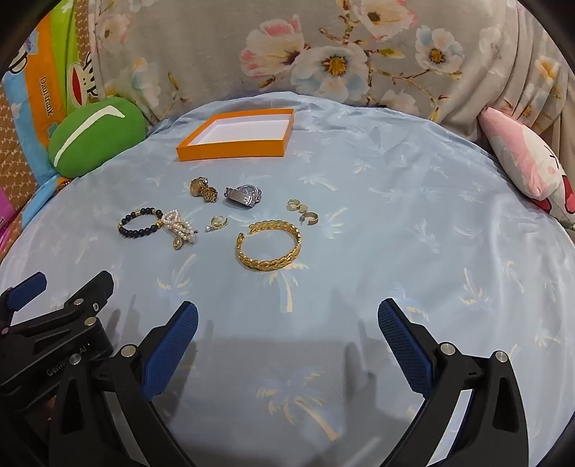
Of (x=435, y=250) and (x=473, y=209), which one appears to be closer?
(x=435, y=250)

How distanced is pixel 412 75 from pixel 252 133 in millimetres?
489

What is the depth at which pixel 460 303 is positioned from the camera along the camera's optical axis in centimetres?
14.4

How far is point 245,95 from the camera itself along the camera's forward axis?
0.541 meters

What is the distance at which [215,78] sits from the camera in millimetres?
488

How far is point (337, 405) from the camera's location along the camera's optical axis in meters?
0.102

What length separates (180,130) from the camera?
49.7cm

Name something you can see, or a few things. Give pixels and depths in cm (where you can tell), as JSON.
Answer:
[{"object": "black bead bracelet", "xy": [140, 223]}, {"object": "pearl necklace", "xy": [178, 228]}, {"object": "soft bed sheet", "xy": [395, 234], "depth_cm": 20.8}]

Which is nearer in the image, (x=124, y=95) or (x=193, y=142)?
(x=193, y=142)

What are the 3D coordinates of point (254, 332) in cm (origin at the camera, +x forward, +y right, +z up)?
(13.9, -2.3, -6.1)

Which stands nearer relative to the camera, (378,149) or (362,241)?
(362,241)

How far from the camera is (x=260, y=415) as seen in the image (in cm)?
9.9

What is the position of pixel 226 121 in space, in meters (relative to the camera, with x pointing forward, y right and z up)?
(0.493, -0.158, 0.307)

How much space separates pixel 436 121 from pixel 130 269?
79.0cm

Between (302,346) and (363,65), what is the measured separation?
2.144ft

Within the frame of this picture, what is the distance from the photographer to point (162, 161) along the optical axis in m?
0.380

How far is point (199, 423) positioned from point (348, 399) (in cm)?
9.0

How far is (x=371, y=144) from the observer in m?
0.402
